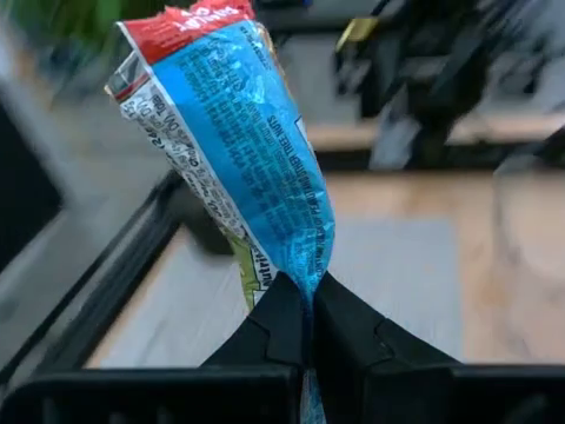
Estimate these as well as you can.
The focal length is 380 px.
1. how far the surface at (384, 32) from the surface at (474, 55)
Best guess: 8.2 centimetres.
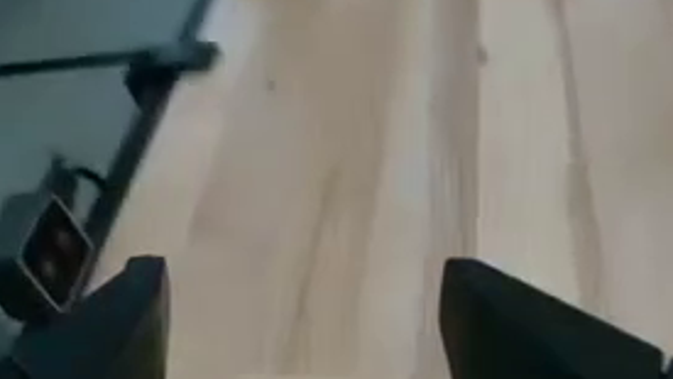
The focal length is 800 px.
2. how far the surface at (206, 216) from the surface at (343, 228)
Best guess: 7.2 centimetres.
